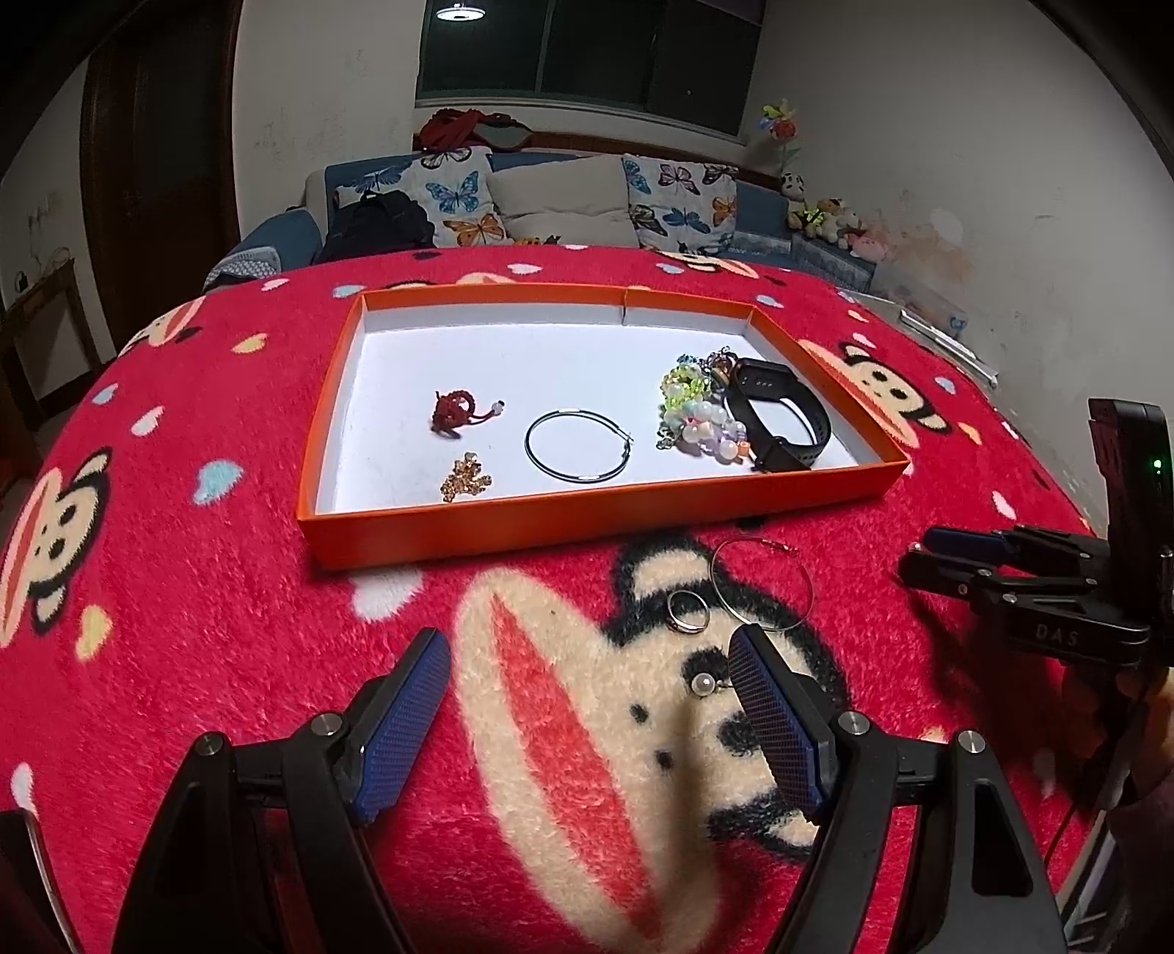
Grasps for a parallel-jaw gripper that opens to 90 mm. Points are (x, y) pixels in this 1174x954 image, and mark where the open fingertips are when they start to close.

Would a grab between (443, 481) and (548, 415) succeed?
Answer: No

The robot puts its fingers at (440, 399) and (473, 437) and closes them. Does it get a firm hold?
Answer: Yes

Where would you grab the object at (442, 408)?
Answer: [[416, 433], [490, 404]]

